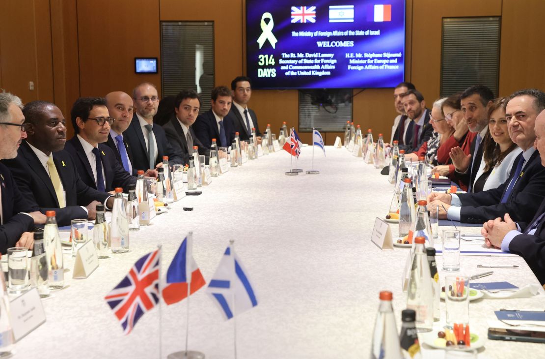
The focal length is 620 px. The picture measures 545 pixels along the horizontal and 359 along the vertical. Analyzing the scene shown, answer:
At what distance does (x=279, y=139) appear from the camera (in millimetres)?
7609

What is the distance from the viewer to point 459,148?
185 inches

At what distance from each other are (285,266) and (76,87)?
7.43 m

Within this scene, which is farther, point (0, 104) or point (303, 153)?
point (303, 153)

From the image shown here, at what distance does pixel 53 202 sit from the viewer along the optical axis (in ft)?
11.1

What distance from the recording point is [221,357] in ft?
4.75

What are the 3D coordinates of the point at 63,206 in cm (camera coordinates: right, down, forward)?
(-117, 15, 346)

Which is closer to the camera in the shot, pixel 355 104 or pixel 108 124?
pixel 108 124

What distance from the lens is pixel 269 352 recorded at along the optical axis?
4.85 feet

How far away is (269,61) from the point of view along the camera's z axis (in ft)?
28.3

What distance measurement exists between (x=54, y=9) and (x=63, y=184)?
5874mm

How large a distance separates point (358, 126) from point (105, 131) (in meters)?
4.54

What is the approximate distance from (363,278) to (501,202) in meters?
1.38

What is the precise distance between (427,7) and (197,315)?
762 centimetres

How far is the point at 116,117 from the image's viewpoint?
508 cm

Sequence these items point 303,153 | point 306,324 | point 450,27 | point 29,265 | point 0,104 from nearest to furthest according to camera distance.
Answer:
point 306,324, point 29,265, point 0,104, point 303,153, point 450,27

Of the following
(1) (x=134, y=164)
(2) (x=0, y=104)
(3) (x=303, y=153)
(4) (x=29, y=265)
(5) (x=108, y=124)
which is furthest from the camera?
(3) (x=303, y=153)

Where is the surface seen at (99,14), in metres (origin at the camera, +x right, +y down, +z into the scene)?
(-2.45, -2.32, 8.75)

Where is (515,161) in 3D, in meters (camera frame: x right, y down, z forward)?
(1.35, -0.10, 3.43)

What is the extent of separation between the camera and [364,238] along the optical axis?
2.66 m

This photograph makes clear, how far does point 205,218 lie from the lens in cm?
310

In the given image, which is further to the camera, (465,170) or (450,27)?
(450,27)

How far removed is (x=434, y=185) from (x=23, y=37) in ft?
18.6
